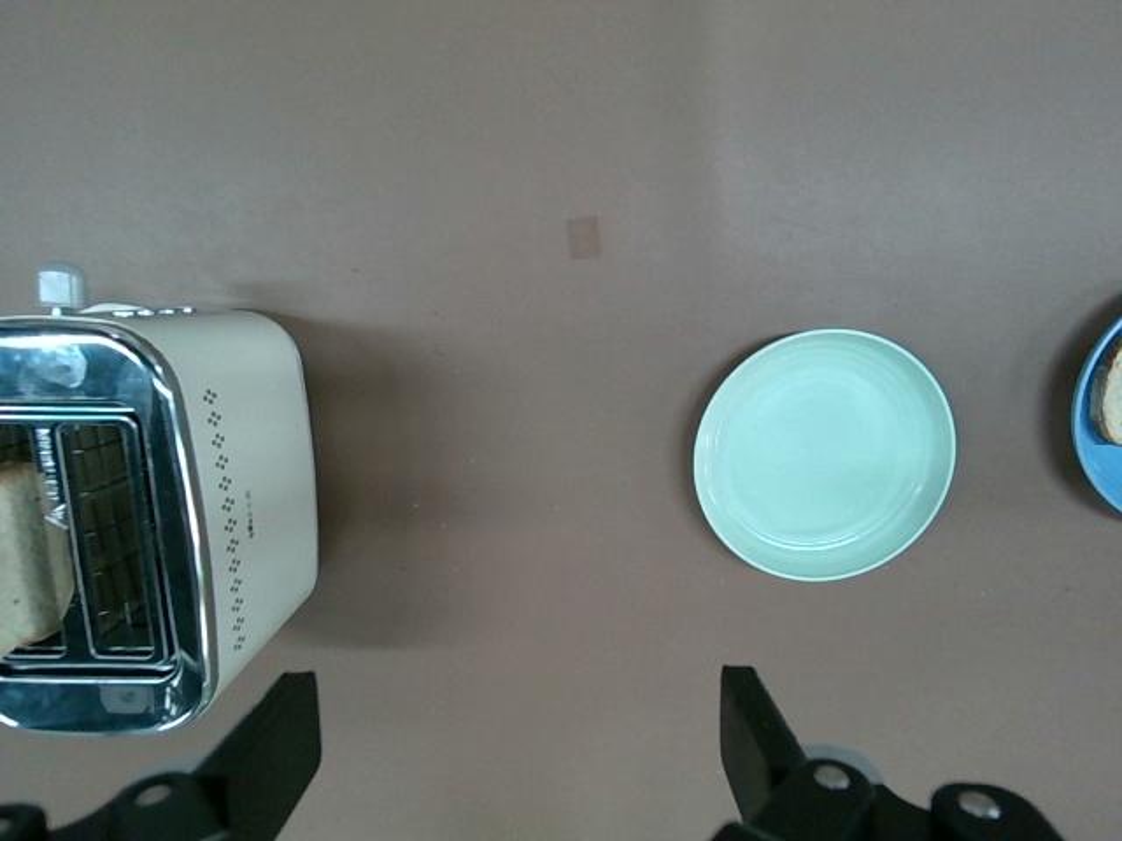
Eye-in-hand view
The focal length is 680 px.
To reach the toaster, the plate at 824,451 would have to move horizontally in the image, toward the left.
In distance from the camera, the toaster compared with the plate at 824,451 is closer.
